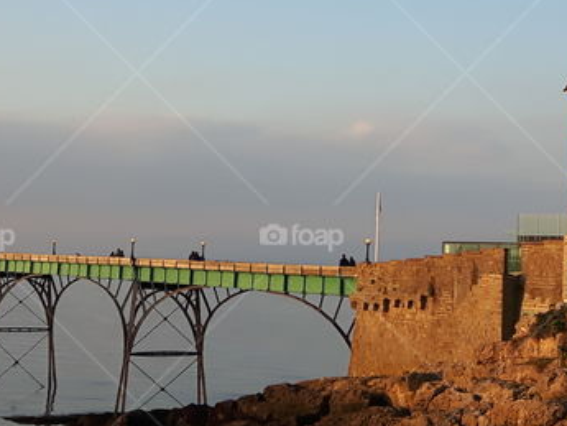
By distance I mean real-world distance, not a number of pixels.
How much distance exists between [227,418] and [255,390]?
27.4 m

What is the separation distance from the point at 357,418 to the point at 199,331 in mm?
16702

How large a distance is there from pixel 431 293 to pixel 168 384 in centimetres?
2662

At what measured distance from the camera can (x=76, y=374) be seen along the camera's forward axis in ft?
240

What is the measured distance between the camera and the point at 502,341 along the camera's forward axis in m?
40.4

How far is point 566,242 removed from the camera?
40546mm

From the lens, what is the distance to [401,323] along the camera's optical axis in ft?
145

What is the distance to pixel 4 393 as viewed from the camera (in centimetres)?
5987

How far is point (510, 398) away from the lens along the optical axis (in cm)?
3296

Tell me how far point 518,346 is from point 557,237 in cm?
620

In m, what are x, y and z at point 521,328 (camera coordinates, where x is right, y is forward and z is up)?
(7.87, 40.21, -3.80)

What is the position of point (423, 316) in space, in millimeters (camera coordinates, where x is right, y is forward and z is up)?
(4990, 43455, -3700)

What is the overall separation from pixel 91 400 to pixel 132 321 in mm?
8423

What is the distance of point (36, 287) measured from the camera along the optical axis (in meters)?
64.2

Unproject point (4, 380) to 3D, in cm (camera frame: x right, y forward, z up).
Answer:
(-1509, 6539, -905)

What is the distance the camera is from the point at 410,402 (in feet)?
120

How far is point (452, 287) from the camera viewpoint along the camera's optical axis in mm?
42694

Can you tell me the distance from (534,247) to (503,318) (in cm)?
265
